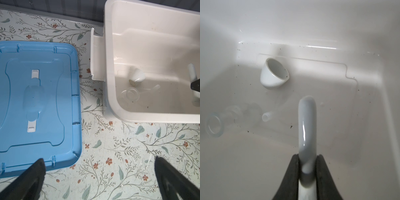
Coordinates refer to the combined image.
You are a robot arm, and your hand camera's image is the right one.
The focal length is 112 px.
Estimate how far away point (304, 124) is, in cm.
8.3
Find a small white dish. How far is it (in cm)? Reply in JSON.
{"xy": [273, 76], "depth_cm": 16.8}
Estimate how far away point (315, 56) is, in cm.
18.9
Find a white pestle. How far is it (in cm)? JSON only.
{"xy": [307, 124], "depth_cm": 8.3}
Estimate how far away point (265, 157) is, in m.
0.239
